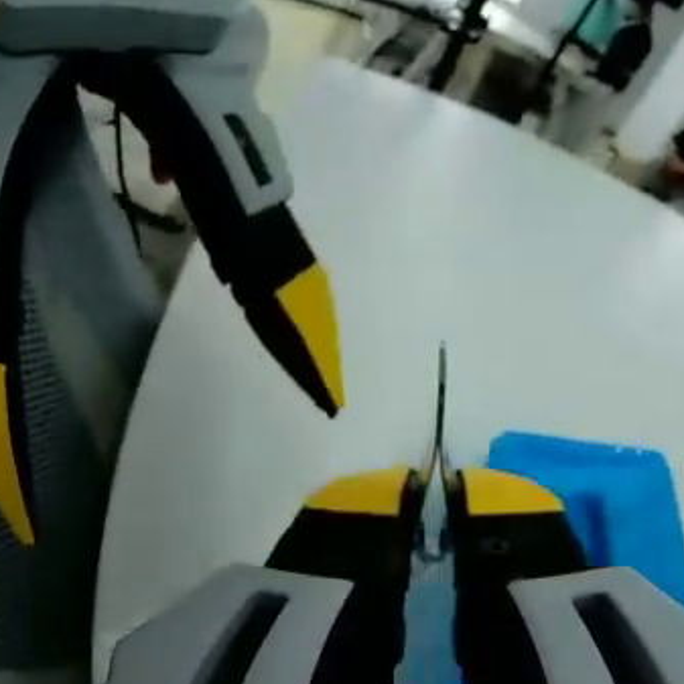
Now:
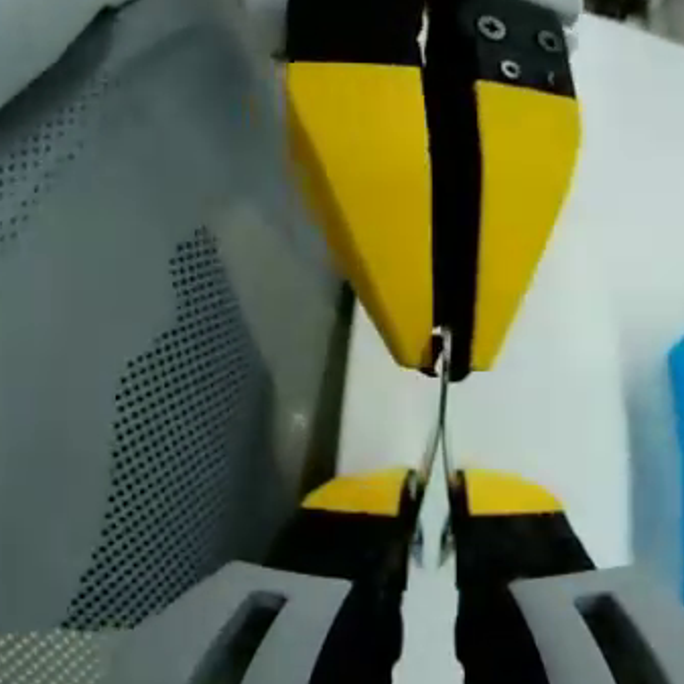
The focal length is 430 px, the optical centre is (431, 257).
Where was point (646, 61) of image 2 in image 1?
[515, 165]
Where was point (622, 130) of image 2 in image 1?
[461, 238]
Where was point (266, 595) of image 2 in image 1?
on the gripper
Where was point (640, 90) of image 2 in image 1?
[497, 195]
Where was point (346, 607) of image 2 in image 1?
on the gripper
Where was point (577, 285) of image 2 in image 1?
[362, 403]
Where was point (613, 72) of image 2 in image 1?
[475, 173]
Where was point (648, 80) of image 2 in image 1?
[511, 185]
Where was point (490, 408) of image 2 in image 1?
[246, 517]
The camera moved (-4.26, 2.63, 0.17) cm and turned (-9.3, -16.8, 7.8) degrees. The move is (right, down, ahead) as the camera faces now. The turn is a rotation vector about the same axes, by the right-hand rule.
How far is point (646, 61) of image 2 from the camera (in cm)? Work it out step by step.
Match in image 1: (515, 165)
Lens distortion: too large to triangulate
Estimated depth ≈ 47.1 cm
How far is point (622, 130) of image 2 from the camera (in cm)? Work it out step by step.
Match in image 1: (461, 238)
Lens distortion: too large to triangulate
Estimated depth ≈ 34.0 cm
